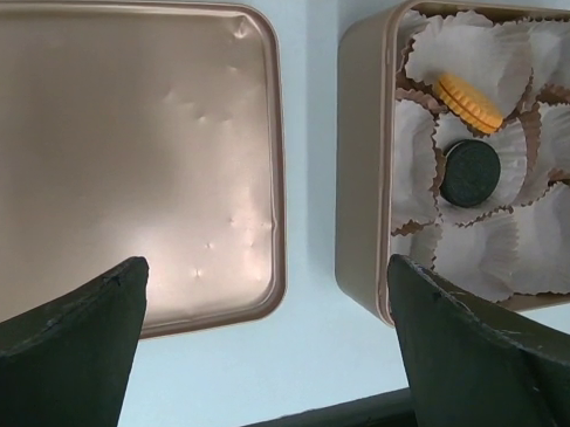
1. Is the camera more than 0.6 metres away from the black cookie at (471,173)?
no
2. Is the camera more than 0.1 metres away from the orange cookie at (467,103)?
yes
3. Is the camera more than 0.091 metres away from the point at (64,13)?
yes
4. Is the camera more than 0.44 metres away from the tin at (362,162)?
no
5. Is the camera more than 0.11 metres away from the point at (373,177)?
yes
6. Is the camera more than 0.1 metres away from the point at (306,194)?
yes
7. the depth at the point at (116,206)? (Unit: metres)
0.251 metres
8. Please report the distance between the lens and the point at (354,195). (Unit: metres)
0.276 metres
